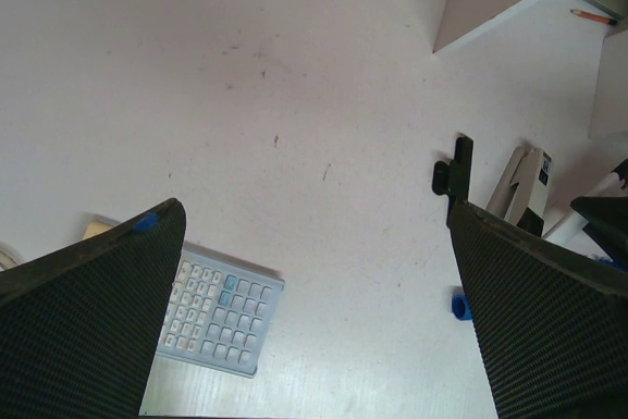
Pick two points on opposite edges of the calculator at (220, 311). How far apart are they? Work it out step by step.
Physical span ≈ 8.1 cm
Endpoints: (205, 366), (234, 265)
Span in the image = sqrt((234 - 205)^2 + (366 - 265)^2) = 105 px
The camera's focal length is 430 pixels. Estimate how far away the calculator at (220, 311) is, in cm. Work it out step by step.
Distance = focal length * physical span / span in the image = 430 * 8.1 / 105 = 33.2 cm
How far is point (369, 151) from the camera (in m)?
0.42
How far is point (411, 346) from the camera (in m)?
0.41
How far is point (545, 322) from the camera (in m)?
0.09
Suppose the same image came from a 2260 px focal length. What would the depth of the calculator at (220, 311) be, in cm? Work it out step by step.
Distance = focal length * physical span / span in the image = 2260 * 8.1 / 105 = 174.3 cm
